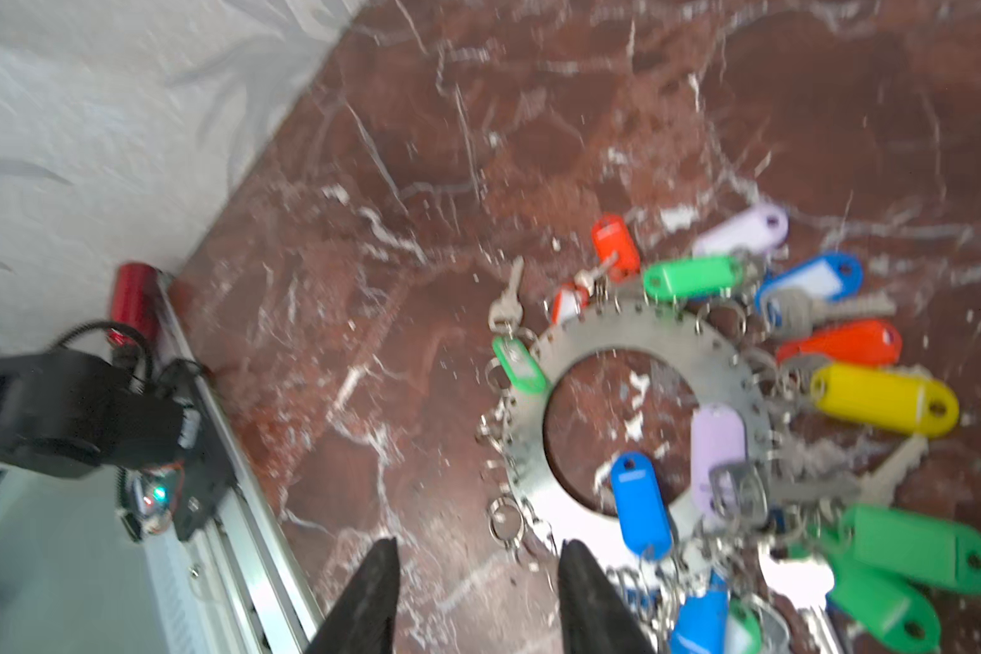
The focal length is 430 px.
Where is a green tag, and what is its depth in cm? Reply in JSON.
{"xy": [688, 277], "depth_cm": 23.1}
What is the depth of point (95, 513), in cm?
47.5
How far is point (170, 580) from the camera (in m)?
0.38
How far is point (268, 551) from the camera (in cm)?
33.6
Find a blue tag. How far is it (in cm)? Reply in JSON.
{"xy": [634, 478], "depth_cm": 22.0}
